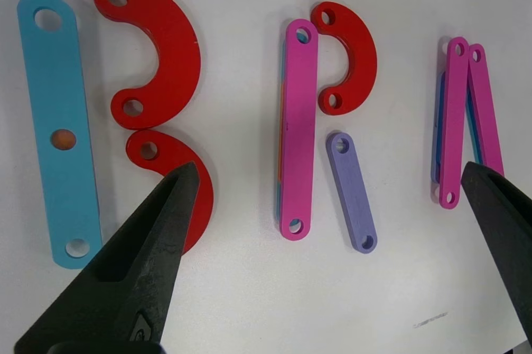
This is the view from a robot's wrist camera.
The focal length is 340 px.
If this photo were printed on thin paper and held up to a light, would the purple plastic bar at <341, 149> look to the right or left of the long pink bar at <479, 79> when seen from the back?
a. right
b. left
a.

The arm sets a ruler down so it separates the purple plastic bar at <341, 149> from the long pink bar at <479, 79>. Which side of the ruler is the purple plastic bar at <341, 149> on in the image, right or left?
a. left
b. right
a.

